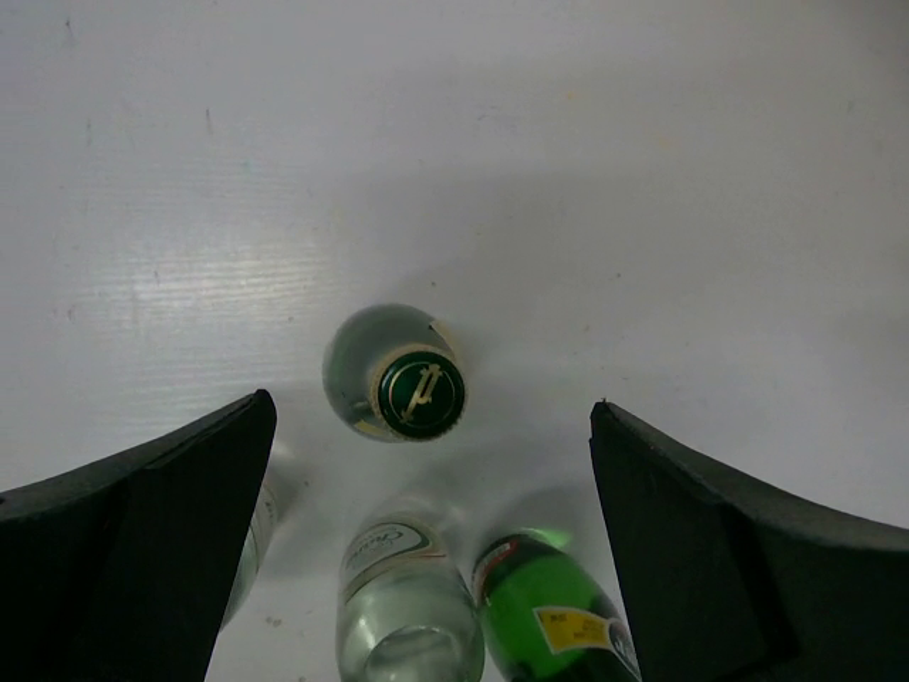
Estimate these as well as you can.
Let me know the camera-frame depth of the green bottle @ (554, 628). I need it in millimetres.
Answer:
Around 247 millimetres.
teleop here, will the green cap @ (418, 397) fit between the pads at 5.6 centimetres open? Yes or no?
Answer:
yes
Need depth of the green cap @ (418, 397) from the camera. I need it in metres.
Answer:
I'd estimate 0.155 metres.
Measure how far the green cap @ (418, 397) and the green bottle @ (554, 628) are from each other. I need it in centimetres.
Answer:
Approximately 15.5 centimetres.
